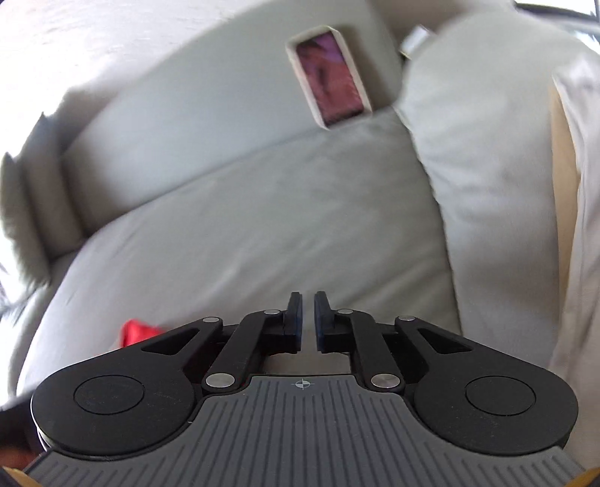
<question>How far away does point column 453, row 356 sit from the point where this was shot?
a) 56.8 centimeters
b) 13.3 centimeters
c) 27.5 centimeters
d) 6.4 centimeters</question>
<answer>d</answer>
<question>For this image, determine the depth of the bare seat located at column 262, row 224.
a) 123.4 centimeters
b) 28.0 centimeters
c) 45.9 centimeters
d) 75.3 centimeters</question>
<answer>b</answer>
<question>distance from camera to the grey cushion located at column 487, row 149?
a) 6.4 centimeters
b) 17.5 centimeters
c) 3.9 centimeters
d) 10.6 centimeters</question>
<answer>b</answer>
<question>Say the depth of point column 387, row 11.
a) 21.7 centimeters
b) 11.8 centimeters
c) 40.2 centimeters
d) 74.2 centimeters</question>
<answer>c</answer>
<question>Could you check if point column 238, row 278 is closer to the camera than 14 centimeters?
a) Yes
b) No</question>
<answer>b</answer>
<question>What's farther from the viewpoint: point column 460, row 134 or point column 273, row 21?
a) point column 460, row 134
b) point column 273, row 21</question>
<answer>b</answer>
